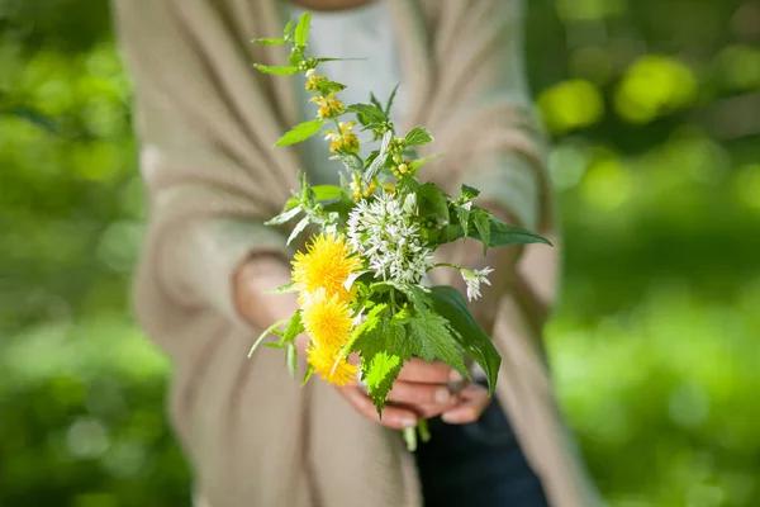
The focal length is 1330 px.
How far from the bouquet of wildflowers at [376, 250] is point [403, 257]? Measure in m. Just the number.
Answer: 0.019
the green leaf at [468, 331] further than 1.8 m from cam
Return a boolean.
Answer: false
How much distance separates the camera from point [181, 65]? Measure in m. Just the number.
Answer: 1.181
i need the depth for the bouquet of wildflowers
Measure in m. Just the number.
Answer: 0.902
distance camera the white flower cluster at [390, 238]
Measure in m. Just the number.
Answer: 0.898
